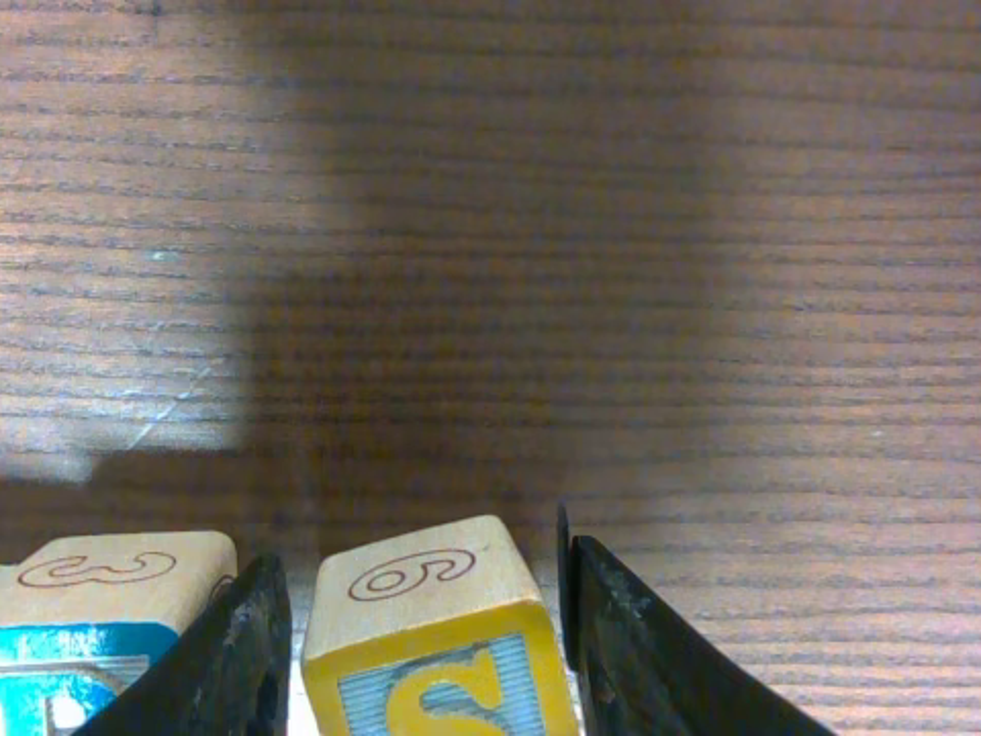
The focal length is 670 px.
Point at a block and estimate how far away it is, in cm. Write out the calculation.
Pixel: (430, 653)
Edge pixels: (303, 677), (550, 620)
Span in pixels = sqrt((550 - 303)^2 + (677 - 620)^2) = 253 px
Actual span ≈ 2.9 cm
Depth = focal length * actual span / span in pixels = 670 * 2.9 / 253 = 7.7 cm
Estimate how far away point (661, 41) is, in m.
0.10
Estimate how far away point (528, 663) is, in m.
0.08
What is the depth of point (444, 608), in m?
0.08
